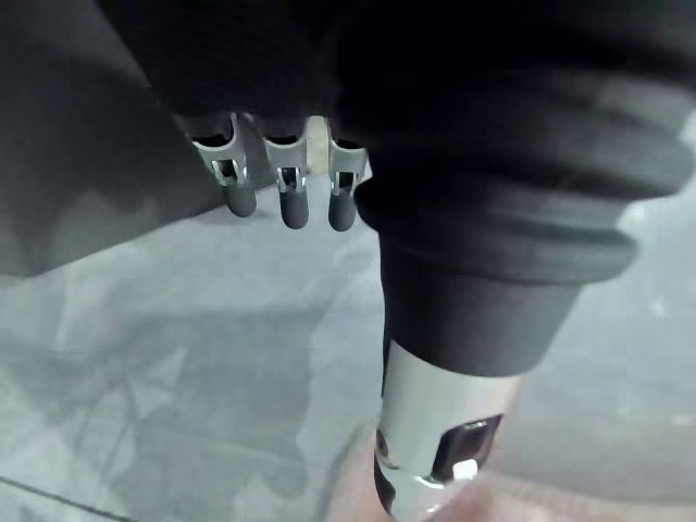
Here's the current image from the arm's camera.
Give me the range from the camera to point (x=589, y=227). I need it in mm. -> Depth: 53 mm.
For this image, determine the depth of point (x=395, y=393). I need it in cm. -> Maybe 8.3 cm.
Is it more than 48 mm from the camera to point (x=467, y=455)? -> yes
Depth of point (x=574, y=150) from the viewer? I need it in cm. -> I'd say 4.5 cm.
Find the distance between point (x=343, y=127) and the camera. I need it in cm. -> Looks like 6.3 cm.
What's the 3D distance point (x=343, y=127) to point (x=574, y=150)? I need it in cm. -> The distance is about 3.9 cm.
